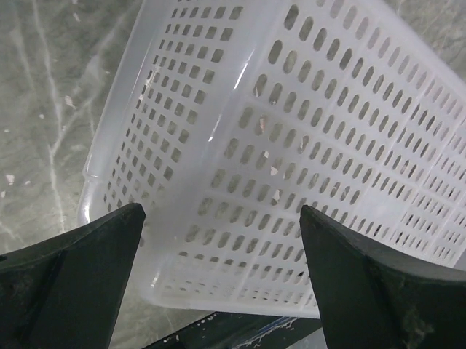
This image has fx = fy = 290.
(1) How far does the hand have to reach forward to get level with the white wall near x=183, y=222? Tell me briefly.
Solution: I don't see a white wall.
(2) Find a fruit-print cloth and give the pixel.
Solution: I can't find the fruit-print cloth in this picture.
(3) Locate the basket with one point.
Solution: x=291, y=145
